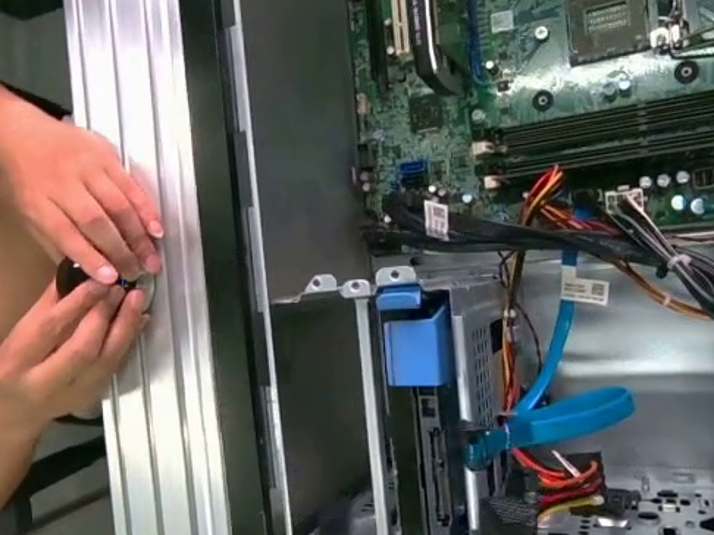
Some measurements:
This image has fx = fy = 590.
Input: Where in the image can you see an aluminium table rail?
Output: [156, 116]
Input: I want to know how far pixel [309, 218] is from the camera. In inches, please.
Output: ~11.9 inches
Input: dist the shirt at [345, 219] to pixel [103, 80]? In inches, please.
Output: not in this picture
